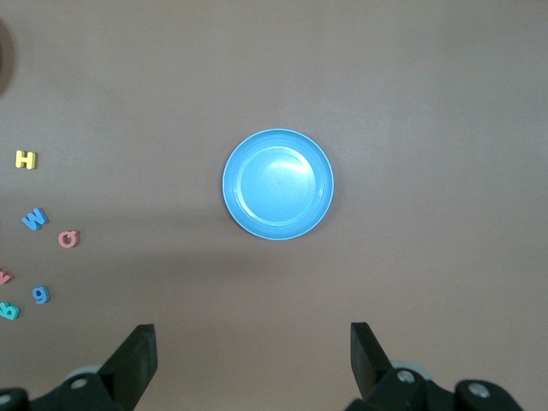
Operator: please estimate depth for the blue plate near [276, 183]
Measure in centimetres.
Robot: 60.5
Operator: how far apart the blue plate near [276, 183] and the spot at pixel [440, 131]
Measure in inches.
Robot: 12.2
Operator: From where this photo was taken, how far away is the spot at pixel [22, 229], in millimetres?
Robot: 629
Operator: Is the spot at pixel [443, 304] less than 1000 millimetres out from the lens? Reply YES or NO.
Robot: YES
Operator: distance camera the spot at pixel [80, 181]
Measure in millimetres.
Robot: 618
